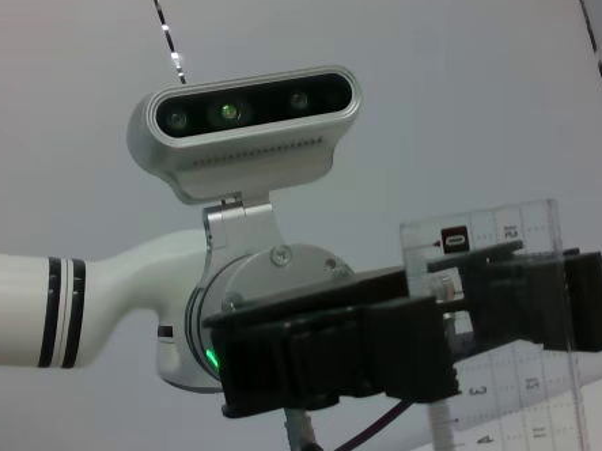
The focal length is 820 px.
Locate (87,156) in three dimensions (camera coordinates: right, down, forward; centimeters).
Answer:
(-19.7, -6.4, 77.1)

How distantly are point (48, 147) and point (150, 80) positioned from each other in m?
0.112

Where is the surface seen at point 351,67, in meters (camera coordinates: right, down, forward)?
(0.049, -0.155, 0.808)

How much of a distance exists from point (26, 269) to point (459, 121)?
0.503m

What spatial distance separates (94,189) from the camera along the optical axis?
0.772 metres

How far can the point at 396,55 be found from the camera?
814 millimetres

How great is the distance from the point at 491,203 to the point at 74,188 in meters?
0.407

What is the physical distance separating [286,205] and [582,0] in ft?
1.194

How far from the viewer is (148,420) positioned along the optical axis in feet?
2.595

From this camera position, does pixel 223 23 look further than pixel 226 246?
Yes

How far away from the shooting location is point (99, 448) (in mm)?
782

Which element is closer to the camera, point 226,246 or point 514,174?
point 226,246

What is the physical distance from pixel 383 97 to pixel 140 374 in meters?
0.358

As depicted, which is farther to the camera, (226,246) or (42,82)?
(42,82)

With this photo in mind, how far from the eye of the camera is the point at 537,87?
832 mm

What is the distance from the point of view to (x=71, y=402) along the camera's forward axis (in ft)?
2.554

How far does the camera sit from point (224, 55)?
0.792 m

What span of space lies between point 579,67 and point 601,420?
0.351 meters

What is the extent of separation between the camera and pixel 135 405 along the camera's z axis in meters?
0.789

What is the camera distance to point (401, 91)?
2.676 ft

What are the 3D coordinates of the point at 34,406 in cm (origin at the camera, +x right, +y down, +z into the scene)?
(-24.7, 16.9, 77.4)
